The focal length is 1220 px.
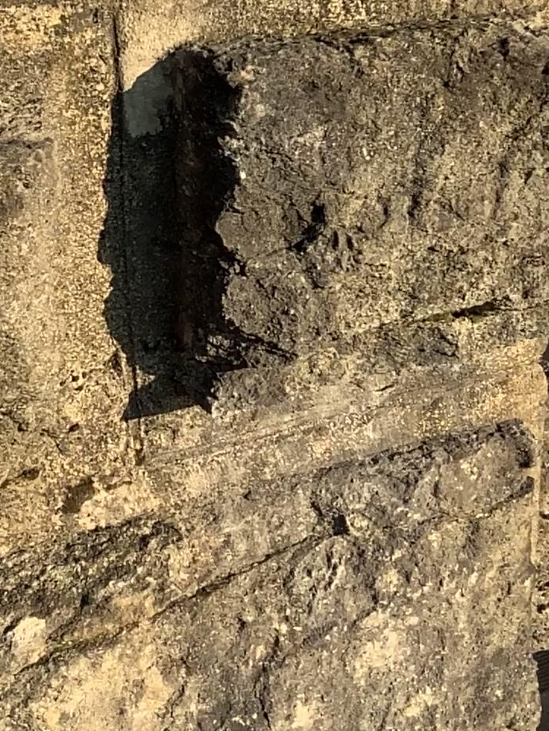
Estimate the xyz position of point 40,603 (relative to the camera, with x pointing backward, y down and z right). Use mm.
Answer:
(-1036, 198, -196)

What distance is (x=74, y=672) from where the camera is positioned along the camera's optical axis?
1041mm

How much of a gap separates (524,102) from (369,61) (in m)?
0.16

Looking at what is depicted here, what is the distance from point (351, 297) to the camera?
1035 mm

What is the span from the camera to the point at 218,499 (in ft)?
3.75

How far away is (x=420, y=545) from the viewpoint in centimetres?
124

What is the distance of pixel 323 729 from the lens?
1.22 meters

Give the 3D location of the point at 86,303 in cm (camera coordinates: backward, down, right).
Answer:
(-101, -5, -16)

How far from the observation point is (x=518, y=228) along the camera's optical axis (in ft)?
3.58

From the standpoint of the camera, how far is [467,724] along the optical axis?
1.33 m

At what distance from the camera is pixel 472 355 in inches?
47.7

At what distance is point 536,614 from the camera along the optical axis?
150cm

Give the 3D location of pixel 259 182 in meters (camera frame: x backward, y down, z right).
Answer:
(-0.95, -0.14, -0.01)

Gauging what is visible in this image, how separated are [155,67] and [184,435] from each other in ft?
1.13
